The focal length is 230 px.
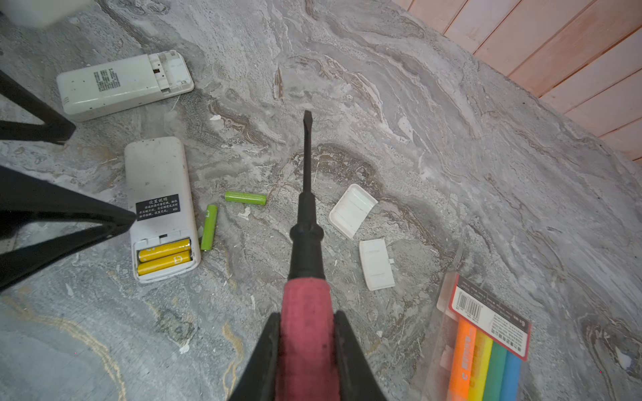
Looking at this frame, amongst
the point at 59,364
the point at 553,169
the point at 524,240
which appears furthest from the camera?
the point at 553,169

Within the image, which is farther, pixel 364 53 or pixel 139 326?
pixel 364 53

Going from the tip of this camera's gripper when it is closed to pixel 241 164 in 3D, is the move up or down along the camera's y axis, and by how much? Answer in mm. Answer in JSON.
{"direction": "up", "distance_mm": 84}

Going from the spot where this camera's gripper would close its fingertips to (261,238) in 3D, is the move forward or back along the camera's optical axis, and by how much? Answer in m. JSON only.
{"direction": "forward", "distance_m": 0.142}

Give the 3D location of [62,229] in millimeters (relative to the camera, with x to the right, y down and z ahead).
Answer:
(-228, 29, 210)

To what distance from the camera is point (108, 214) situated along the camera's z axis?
0.419 ft

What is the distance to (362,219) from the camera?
259 millimetres

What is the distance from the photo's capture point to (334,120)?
299mm

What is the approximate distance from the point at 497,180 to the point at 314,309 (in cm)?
35.8

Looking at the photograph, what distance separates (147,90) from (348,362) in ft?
1.014

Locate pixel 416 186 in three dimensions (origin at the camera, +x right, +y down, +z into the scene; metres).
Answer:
(0.143, -0.012, 0.288)

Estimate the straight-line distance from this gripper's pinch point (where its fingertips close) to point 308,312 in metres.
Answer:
0.018

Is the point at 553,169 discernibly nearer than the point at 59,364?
No

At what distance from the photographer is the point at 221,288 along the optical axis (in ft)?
0.710

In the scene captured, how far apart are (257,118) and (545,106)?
483mm

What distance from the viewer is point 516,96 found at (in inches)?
14.79

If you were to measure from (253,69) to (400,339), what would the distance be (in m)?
0.349

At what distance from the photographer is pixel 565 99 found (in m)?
0.386

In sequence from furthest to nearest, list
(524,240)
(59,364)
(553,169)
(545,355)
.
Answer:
1. (553,169)
2. (524,240)
3. (545,355)
4. (59,364)

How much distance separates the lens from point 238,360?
20.1 cm

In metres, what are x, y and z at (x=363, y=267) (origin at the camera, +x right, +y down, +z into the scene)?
(0.063, 0.072, 0.241)

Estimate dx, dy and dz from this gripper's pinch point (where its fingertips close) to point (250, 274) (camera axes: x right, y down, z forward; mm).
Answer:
(-54, 23, 130)

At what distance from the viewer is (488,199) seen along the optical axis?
0.300m

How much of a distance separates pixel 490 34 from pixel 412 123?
23.6 cm

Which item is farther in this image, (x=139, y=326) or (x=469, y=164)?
(x=469, y=164)

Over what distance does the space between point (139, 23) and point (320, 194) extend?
1.054 ft

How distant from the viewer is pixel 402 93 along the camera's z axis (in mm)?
335
